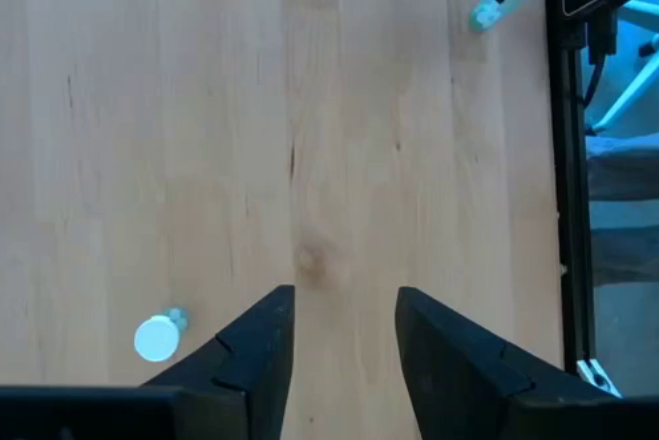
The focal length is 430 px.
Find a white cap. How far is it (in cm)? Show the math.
Position in the image: (154, 340)
Opposite edges: (140, 356), (173, 323)
Size in pixels = sqrt((173 - 140)**2 + (356 - 323)**2) = 47 px
Real size ~ 2.7 cm
Distance from the camera = focal length * real size / size in pixels = 430 * 2.7 / 47 = 24.7 cm
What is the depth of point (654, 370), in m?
1.312
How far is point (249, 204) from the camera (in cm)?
33.6
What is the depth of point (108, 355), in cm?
31.9
